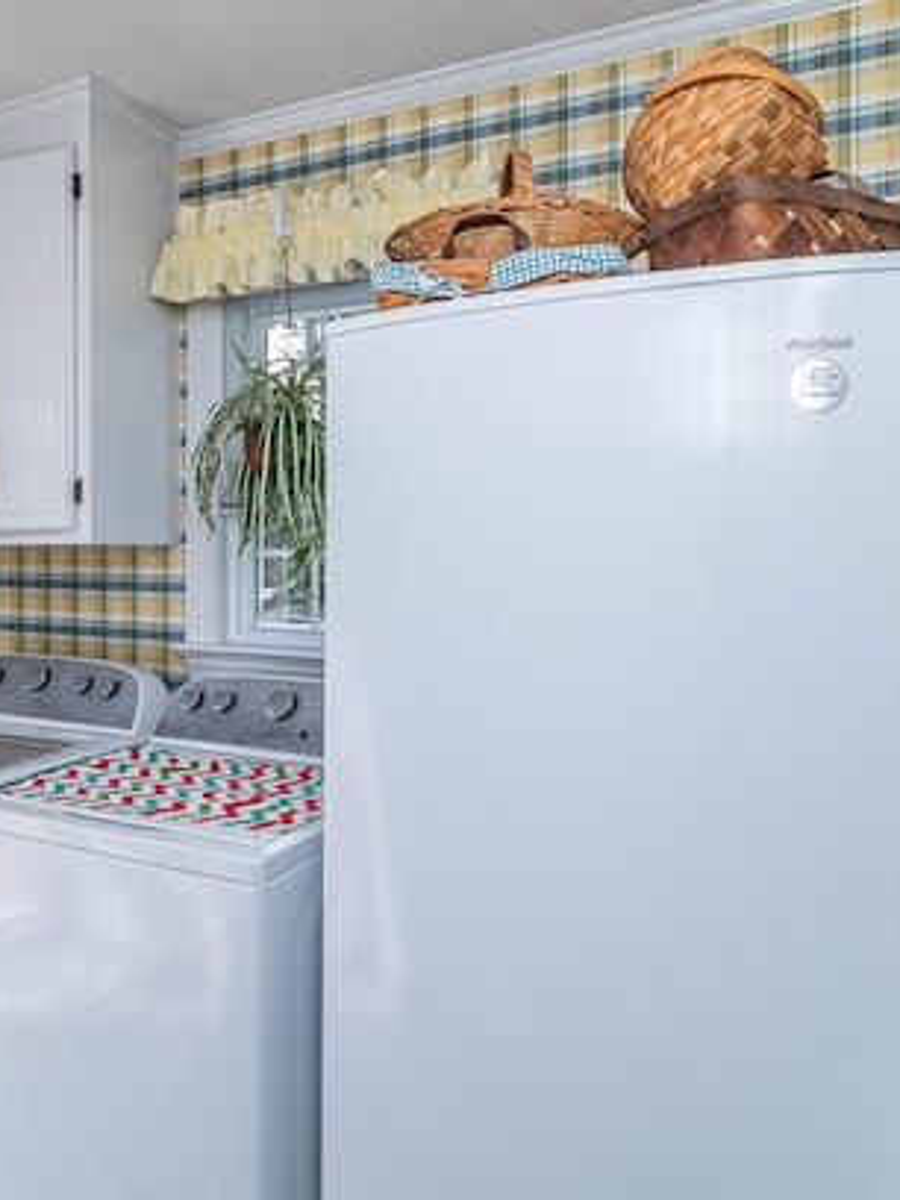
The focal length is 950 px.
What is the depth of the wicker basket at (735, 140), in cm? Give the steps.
Endpoints: (621, 160), (822, 108)
Real span ≈ 26.5 cm
Span in the image = √((822 - 621)² + (160 - 108)²) = 208 px
Depth = focal length · real span / span in the image = 950 · 26.5 / 208 = 121.0 cm
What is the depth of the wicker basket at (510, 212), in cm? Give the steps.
Endpoints: (383, 246), (639, 224)
Real span ≈ 36.8 cm
Span in the image = √((639 - 383)² + (246 - 224)²) = 257 px
Depth = focal length · real span / span in the image = 950 · 36.8 / 257 = 136.0 cm
